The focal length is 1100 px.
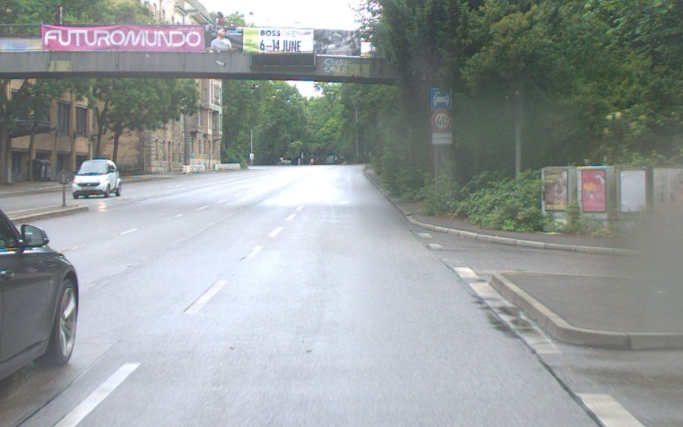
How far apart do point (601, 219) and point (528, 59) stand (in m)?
7.07

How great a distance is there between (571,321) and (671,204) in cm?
1325

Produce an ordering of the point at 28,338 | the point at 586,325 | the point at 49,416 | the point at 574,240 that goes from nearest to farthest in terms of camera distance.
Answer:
the point at 49,416
the point at 28,338
the point at 586,325
the point at 574,240

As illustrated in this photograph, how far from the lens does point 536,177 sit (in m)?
26.9

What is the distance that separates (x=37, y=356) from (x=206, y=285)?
258 inches

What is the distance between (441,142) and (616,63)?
5527mm

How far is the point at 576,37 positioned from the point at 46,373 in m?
26.6

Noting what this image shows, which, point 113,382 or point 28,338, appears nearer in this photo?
point 28,338

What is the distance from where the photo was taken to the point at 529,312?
11532 mm

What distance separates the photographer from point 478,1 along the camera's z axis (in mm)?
32160

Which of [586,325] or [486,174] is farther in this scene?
[486,174]

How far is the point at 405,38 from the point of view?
3190 cm

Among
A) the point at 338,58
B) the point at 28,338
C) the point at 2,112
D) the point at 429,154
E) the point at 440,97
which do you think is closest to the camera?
the point at 28,338

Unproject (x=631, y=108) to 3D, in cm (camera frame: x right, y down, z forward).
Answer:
(775, -268, 2907)

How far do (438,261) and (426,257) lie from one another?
110cm

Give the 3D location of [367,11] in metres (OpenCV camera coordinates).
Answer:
(1.00, -7.23, 41.04)

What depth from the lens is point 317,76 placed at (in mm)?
42479

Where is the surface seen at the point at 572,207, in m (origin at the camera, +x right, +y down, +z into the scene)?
(5.06, -0.12, 23.96)

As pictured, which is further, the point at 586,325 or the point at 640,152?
the point at 640,152

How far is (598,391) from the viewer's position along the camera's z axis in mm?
7613

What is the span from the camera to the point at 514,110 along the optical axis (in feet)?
90.4

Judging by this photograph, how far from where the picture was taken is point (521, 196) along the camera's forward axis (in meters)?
25.1

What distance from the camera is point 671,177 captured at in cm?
2246
